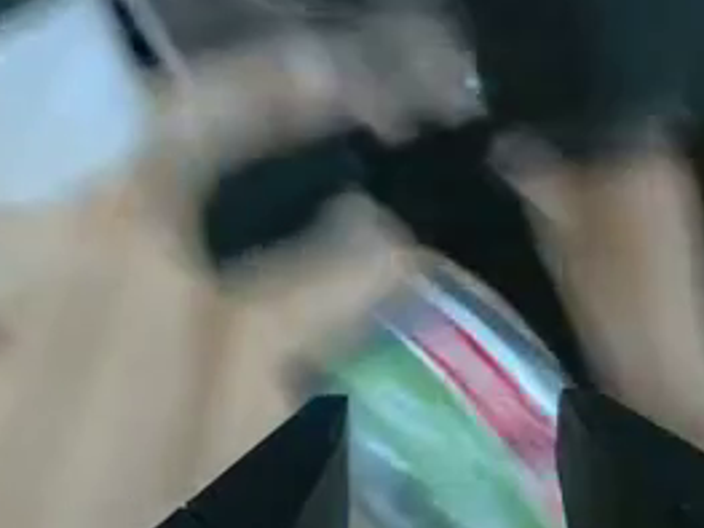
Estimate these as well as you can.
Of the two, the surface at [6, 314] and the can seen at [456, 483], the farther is the surface at [6, 314].
